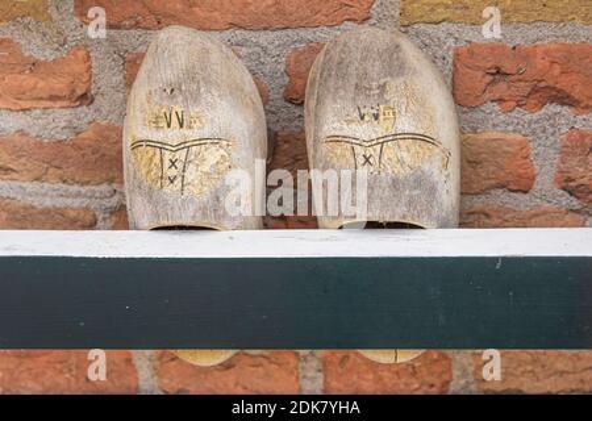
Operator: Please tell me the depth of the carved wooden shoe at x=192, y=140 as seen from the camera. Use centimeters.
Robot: 117.8 centimeters
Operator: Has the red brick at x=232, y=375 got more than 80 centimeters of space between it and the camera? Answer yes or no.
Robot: yes
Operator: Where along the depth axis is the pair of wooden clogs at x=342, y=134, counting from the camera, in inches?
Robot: 46.6 inches
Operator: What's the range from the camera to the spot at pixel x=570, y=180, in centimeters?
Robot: 134.9 centimeters
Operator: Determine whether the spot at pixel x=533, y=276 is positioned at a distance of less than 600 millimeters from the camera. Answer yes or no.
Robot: no
